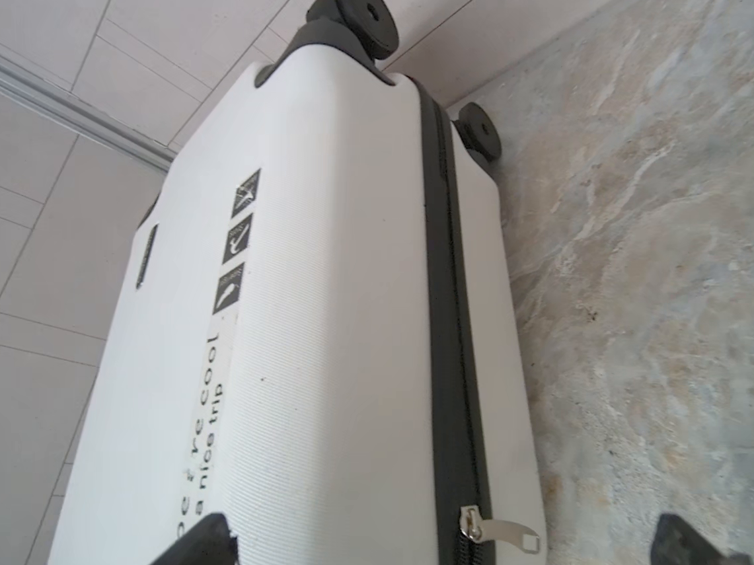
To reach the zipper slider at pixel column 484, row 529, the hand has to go right.
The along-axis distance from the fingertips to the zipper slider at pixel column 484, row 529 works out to 8 centimetres.
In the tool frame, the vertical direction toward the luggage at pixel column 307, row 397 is down.
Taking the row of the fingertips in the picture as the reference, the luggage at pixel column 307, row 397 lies above it.
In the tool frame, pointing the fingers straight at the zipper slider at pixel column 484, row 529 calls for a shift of 3 centimetres right and 11 centimetres down.
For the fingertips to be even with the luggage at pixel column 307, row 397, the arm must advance 9 centimetres.
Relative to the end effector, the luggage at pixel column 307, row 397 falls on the left.
